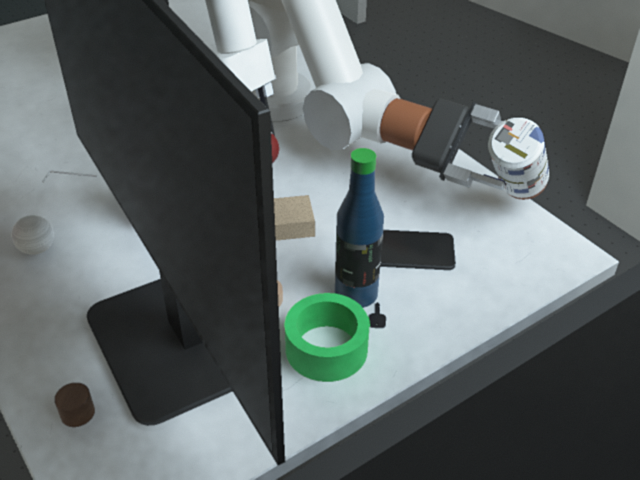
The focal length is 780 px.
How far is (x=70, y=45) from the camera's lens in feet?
2.989

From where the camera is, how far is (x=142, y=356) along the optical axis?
0.971 metres

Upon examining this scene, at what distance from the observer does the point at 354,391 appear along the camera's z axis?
0.945 m

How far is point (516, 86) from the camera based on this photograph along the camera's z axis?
3101mm

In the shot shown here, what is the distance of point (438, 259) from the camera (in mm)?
1108

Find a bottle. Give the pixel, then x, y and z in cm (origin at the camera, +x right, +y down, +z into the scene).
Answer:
(359, 233), at (4.9, -0.8, 95.8)

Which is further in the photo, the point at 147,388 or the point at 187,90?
the point at 147,388

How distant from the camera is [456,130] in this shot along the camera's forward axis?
44.48 inches

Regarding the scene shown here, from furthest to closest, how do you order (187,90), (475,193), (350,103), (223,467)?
(475,193), (350,103), (223,467), (187,90)

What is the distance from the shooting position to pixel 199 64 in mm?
521

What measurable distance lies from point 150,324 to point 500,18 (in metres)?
2.957

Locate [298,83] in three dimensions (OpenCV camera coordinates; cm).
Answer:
(-3.9, -28.4, 141.3)

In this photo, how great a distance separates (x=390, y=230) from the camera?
1.154 metres

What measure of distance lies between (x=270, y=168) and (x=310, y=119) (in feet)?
2.427

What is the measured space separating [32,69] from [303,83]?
541 millimetres

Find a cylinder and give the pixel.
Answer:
(74,404)

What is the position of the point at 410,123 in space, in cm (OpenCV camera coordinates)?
(13.3, -17.1, 114.0)

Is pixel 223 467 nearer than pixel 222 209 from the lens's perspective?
No

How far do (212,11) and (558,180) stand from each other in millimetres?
1867
